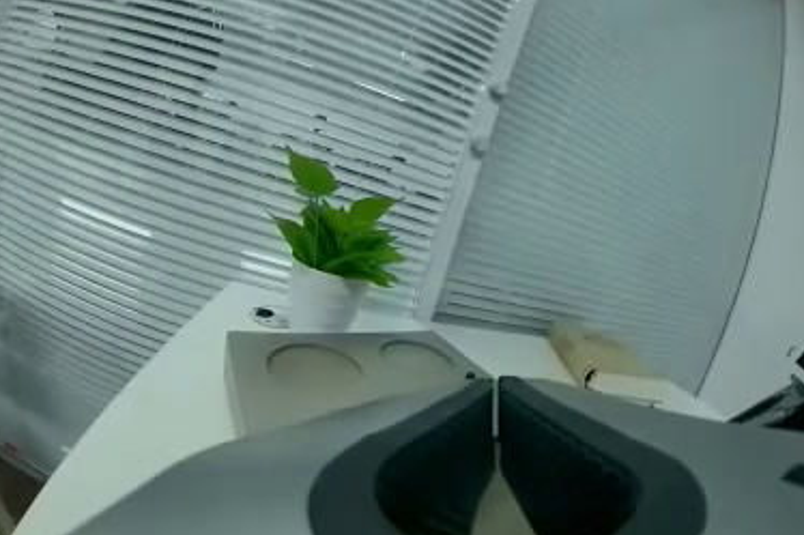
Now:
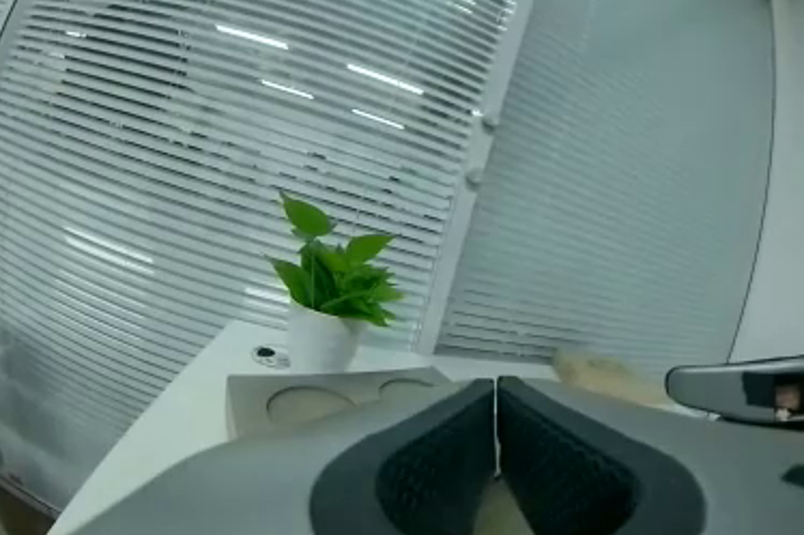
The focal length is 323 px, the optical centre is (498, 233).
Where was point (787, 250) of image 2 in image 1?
[783, 240]
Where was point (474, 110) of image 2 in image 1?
[482, 79]
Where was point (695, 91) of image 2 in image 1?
[703, 75]
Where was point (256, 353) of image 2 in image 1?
[255, 313]
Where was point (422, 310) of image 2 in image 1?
[422, 277]
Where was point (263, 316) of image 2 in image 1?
[262, 279]
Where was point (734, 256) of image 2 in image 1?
[730, 242]
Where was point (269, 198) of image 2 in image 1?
[270, 159]
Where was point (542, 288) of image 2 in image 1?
[541, 261]
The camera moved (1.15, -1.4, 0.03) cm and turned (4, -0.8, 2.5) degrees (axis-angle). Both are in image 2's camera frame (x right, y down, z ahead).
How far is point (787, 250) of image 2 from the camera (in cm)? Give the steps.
Match in image 1: (783, 240)
Lens distortion: too large to triangulate
Depth by eye ≈ 93.7 cm
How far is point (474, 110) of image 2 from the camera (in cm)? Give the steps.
Match in image 1: (482, 79)
Lens distortion: too large to triangulate
Depth by eye ≈ 55.6 cm
